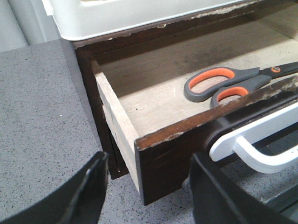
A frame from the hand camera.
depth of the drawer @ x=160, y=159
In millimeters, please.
150 millimeters

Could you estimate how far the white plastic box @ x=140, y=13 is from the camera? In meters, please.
0.207 meters

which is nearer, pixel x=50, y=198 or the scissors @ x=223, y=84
pixel x=50, y=198

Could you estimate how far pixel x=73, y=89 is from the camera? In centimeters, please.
49.3 centimeters

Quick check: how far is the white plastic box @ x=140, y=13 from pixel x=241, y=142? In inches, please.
5.4 inches

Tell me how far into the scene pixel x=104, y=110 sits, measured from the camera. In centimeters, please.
23.6 centimeters

